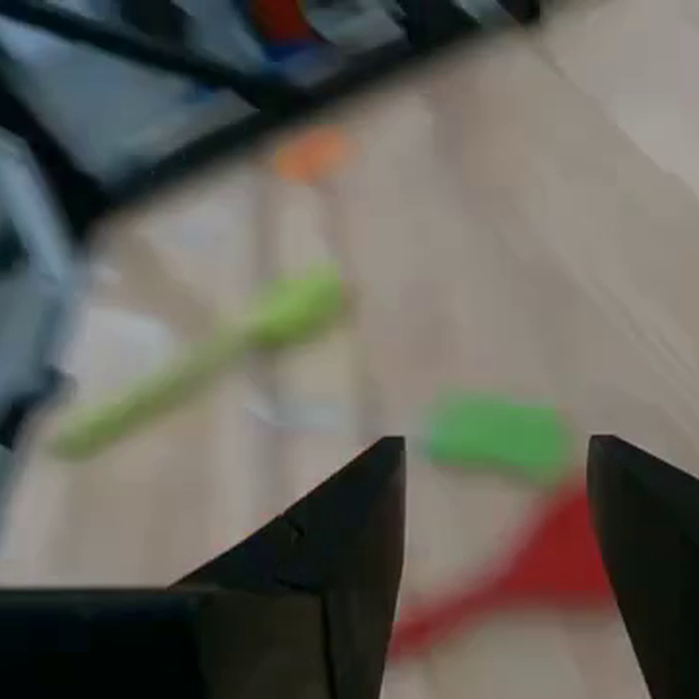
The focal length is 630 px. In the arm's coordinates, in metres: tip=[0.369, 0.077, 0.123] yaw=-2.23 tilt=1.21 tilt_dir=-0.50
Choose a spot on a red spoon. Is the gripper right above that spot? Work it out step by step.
Red spoon: pixel (554, 575)
Where the gripper would land: (637, 696)
Gap right in the image ≈ -0.019 m
Gap up in the image ≈ 0.041 m
Image right, in the arm's axes = (cos(yaw), sin(yaw)) = (cos(-2.23), sin(-2.23)) = (-0.612, -0.790)
Image up, in the arm's axes = (-sin(yaw), cos(yaw)) = (0.790, -0.612)
Move = gap right × image right + gap up × image up = -0.019 × (-0.612, -0.790) + 0.041 × (0.790, -0.612) = (0.044, -0.010) m
Goal = tip + move = (0.369, 0.077) + (0.044, -0.010) = (0.413, 0.067) m
Distance to move = √(0.044² + (-0.010)²) = 0.045 m
Lined up (within 0.02 m)? 0.045 ≥ 0.02, so no
